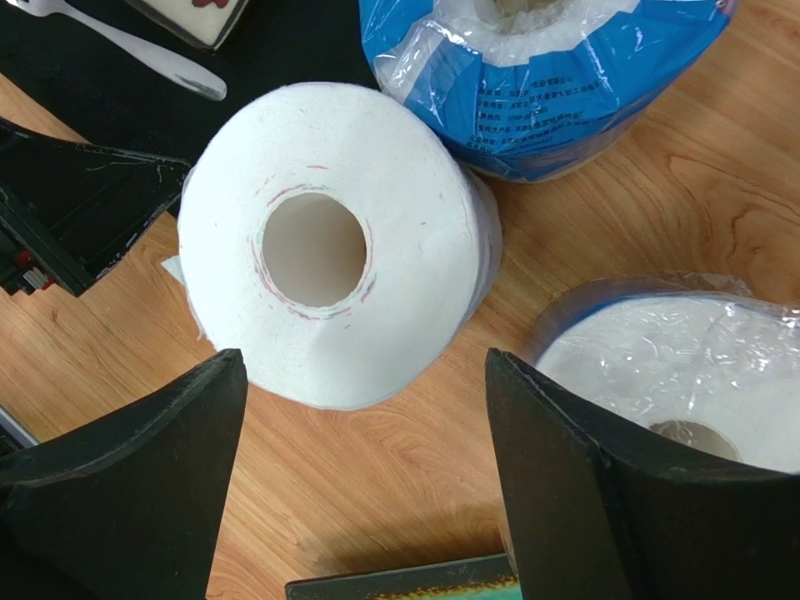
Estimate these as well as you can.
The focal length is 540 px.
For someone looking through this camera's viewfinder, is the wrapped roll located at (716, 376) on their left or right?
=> Right
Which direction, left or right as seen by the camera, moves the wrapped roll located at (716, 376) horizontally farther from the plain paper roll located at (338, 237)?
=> Right
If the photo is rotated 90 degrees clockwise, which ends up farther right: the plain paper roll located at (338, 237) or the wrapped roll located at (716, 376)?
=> The plain paper roll
